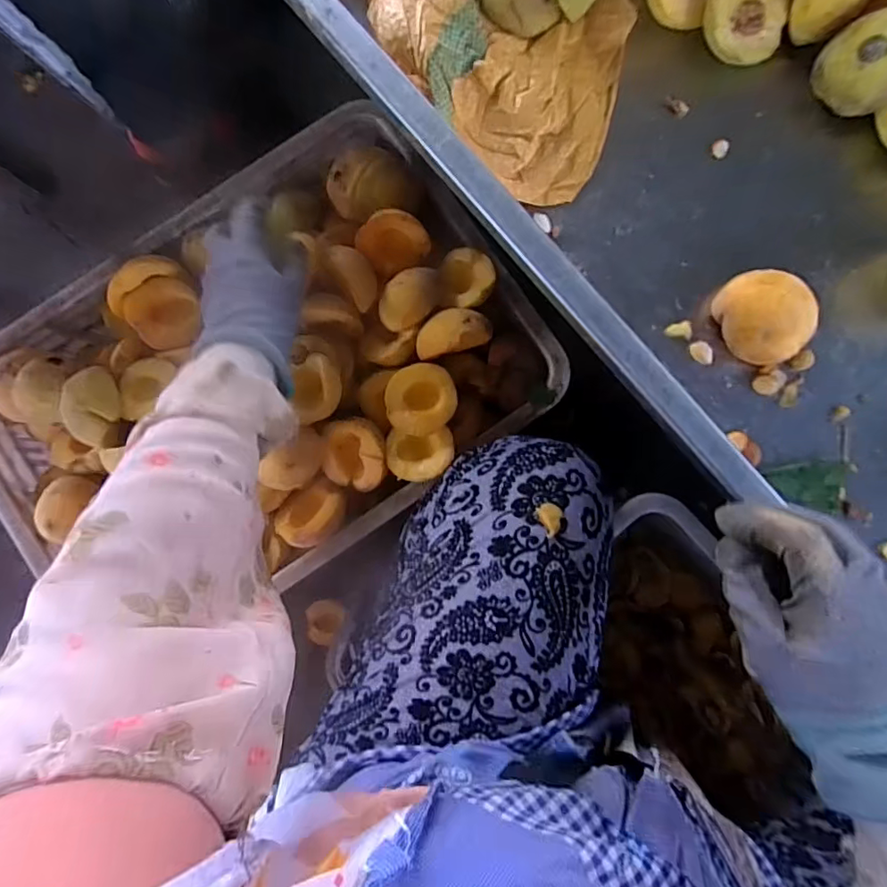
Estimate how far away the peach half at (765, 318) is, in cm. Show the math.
Endpoints: (709, 315), (819, 315)
True size ≈ 7.5 cm
Apparent size = 819 - 709 = 110 px
Focal length ≈ 530 px
Depth = focal length · true size / apparent size = 530 · 7.5 / 110 = 36.1 cm
